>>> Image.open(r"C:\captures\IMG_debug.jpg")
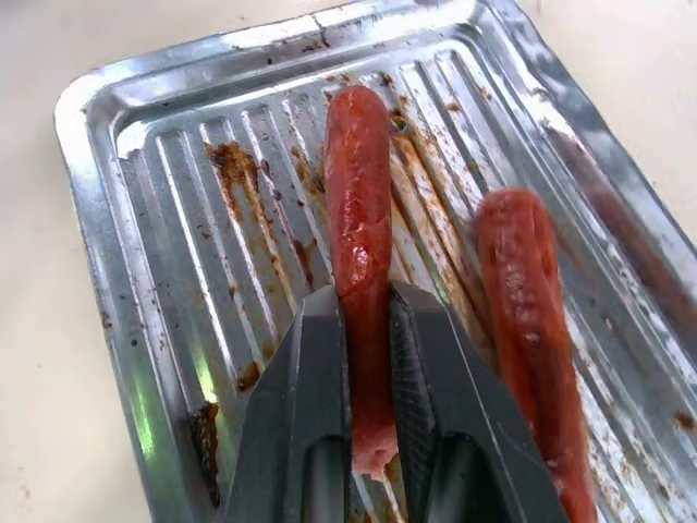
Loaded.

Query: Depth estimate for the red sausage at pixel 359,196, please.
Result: 0.097 m.
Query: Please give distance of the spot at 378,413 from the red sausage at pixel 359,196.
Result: 0.047 m.
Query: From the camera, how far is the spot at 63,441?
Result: 0.107 m.
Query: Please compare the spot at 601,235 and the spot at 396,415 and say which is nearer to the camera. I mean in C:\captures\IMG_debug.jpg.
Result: The spot at 396,415.
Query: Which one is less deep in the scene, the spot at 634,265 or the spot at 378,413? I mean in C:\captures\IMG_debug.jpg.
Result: The spot at 378,413.
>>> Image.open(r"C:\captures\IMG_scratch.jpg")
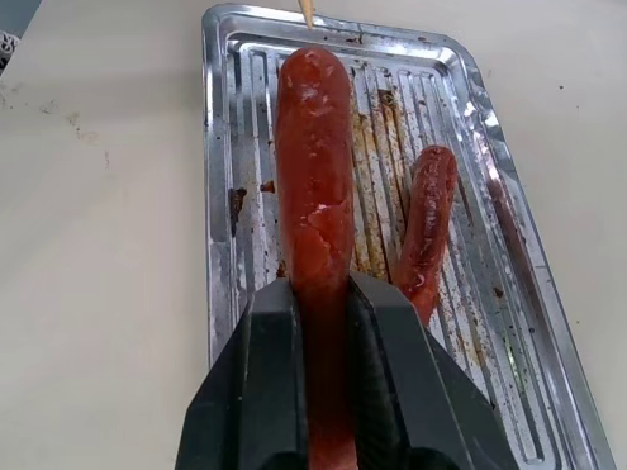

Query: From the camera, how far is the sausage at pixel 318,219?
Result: 0.090 m.
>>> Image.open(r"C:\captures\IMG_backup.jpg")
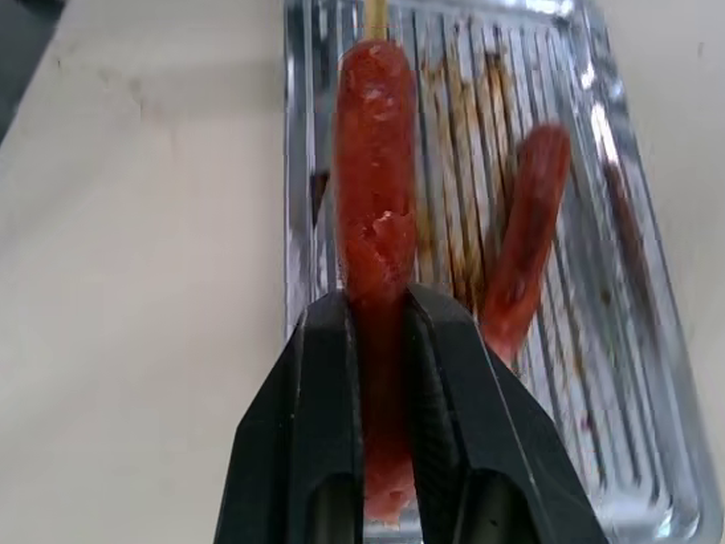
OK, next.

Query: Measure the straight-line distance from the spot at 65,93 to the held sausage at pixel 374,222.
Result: 0.143 m.
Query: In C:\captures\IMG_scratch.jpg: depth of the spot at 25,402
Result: 0.153 m.
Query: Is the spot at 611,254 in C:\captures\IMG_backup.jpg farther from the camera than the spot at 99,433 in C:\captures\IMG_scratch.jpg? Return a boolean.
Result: True
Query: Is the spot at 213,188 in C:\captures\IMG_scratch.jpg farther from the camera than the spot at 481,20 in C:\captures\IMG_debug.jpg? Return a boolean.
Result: True
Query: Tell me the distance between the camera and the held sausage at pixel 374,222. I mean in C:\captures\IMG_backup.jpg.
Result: 0.091 m.
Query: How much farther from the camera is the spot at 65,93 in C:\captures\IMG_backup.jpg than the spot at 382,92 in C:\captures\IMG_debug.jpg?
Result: 0.033 m.
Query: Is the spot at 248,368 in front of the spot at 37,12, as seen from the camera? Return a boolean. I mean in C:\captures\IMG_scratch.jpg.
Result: True
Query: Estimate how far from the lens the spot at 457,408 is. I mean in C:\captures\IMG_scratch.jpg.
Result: 0.062 m.
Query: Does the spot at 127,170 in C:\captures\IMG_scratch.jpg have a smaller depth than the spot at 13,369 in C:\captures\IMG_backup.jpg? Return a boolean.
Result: False
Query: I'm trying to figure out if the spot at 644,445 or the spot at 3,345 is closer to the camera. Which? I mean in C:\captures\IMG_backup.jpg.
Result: The spot at 3,345.
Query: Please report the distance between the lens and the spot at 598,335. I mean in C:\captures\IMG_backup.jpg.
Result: 0.197 m.
